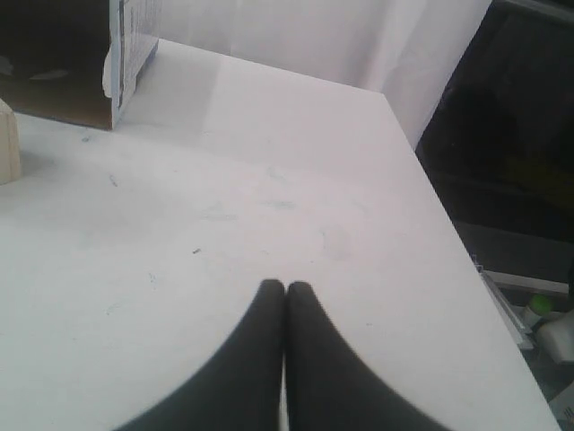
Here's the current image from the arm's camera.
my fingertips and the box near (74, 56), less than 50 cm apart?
yes
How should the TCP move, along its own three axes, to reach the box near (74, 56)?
left 18.4 cm; up 5.0 cm; forward 31.8 cm
